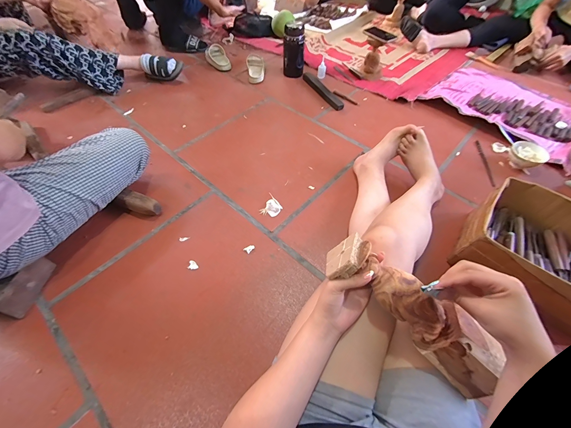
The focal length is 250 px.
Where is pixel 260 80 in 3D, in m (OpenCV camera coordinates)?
(-0.124, -0.651, 1.237)

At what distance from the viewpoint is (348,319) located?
39.5cm

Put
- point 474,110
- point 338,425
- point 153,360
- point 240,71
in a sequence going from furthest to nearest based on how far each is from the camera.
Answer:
point 240,71 > point 474,110 > point 153,360 > point 338,425

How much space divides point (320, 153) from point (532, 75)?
4.399 feet

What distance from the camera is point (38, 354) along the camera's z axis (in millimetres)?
567

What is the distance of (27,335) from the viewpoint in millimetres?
589

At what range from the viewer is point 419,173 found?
77.3 cm

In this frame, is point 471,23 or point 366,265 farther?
point 471,23

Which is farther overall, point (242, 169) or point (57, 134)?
point (57, 134)

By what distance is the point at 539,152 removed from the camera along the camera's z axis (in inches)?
35.13

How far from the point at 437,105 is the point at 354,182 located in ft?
2.110

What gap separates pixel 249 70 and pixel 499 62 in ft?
4.551

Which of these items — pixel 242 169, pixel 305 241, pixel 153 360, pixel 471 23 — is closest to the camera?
pixel 153 360

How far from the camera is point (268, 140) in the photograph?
98.1cm

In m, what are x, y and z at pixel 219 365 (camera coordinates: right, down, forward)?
(-0.142, 0.327, 0.545)

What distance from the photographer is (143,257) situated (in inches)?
27.31

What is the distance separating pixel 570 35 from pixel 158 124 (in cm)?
240.0

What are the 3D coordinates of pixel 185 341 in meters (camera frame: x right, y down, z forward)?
(-0.226, 0.289, 0.571)

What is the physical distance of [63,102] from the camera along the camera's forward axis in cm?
116.1

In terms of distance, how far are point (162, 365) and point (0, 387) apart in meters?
0.337

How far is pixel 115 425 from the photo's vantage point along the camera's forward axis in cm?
48.6

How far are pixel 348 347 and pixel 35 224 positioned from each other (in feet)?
2.349

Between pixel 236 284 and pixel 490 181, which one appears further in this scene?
pixel 490 181
